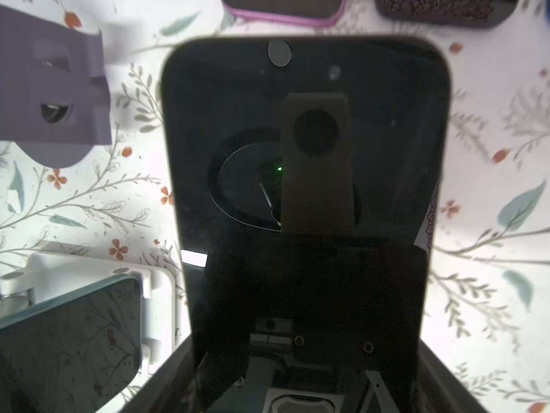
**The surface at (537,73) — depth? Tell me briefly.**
The distance between the lens and the surface at (537,73) is 0.119 meters.

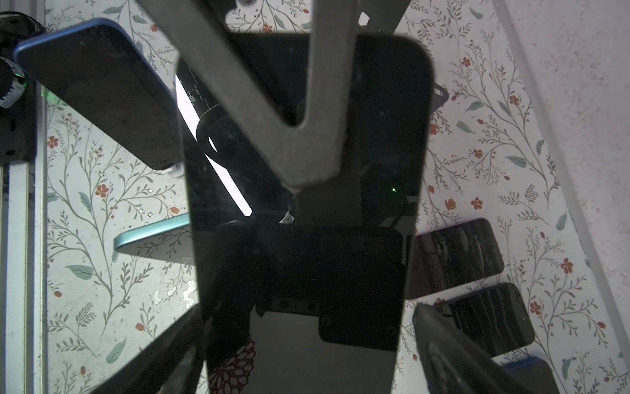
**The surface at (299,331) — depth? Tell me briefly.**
The distance between the lens and the surface at (299,331) is 0.085 meters.

